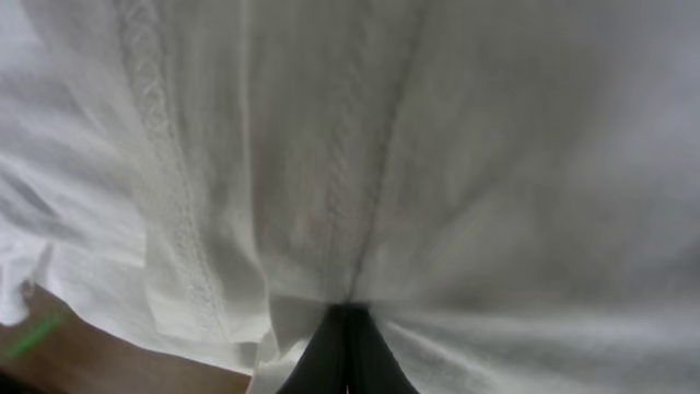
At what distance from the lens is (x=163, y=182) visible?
4.08 inches

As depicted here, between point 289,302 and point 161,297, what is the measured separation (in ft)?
0.178

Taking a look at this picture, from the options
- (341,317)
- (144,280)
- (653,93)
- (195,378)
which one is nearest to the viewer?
(653,93)

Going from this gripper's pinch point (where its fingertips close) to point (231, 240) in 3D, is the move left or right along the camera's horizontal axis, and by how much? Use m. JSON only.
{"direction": "left", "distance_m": 0.034}

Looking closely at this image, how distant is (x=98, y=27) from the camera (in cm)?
8.7

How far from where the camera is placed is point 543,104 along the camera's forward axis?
0.218ft

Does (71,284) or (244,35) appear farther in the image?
(71,284)

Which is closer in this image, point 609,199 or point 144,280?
point 609,199

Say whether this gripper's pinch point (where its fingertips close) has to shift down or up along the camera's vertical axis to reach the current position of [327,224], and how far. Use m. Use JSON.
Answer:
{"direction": "up", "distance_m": 0.027}

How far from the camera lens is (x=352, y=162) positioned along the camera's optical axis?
0.082 metres

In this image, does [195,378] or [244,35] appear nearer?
[244,35]

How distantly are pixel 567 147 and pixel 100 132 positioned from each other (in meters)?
0.121

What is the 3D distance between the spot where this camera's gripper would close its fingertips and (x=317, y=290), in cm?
1.3

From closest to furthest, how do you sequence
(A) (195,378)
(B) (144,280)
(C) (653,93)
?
1. (C) (653,93)
2. (B) (144,280)
3. (A) (195,378)

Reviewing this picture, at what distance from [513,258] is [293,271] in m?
0.058

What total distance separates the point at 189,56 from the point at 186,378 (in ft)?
0.460

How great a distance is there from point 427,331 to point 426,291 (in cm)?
1.4

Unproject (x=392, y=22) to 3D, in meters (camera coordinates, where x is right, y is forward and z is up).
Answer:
(0.009, 0.067, 0.033)

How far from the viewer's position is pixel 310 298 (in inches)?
4.09

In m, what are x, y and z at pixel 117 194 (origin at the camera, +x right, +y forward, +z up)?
(-0.073, 0.113, 0.000)

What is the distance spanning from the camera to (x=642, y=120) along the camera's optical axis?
0.063 m

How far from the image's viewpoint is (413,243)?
8.8 cm

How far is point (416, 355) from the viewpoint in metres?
0.105

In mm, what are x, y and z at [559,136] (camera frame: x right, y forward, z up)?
(41, 68, 12)

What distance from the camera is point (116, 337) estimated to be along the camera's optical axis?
160 millimetres

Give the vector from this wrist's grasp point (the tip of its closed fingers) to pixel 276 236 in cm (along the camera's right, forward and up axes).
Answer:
(-1.9, 0.3, 2.3)
